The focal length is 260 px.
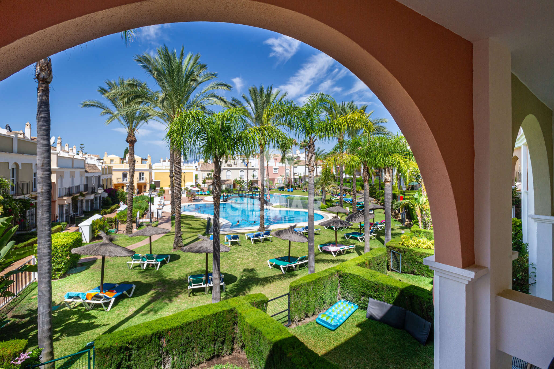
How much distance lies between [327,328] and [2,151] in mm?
23287

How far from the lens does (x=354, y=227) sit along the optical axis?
22.1 metres

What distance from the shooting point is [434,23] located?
2.79m

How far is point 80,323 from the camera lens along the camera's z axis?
8.03 metres

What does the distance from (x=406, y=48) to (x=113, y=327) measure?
992 cm

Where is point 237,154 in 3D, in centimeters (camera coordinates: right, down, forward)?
(-132, -101, 863)

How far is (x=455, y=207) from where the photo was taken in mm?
2841

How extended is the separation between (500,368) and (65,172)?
112 feet

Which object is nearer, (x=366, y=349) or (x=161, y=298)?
(x=366, y=349)

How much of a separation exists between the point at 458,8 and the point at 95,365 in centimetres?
834

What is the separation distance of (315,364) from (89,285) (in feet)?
33.5

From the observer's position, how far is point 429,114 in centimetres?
267

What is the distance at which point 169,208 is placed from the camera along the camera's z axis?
32.6 metres

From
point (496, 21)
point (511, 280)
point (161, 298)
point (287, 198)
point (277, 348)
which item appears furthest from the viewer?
point (287, 198)

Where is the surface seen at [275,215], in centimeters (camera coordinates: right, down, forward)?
(-20, 343, 2891)

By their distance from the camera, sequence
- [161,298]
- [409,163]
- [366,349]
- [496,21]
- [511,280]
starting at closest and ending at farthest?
[496,21], [511,280], [366,349], [161,298], [409,163]

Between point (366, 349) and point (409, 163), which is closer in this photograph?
point (366, 349)

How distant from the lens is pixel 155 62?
51.5 ft

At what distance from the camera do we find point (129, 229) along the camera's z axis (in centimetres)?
1893

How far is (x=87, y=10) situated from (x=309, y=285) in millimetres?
8665

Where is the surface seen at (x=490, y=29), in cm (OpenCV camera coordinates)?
(243, -176, 294)

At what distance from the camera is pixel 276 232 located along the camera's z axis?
12185 millimetres
